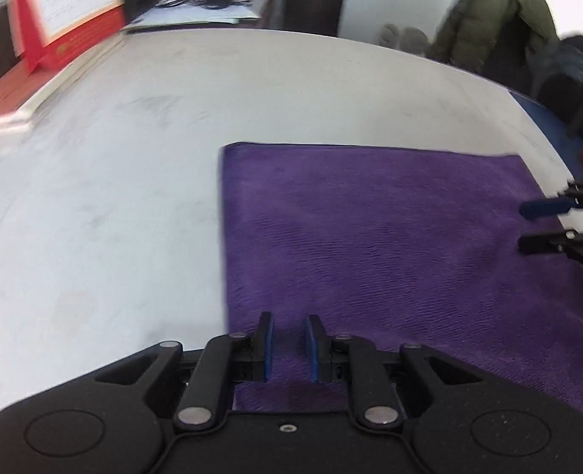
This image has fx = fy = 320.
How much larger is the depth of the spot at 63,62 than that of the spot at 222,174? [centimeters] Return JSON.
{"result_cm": 5.3}

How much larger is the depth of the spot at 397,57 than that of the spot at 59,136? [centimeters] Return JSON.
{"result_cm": 19.4}

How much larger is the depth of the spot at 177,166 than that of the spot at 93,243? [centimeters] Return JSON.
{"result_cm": 5.0}

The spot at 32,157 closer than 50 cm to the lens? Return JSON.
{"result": true}

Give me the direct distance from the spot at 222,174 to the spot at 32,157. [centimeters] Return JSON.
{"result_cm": 21.4}

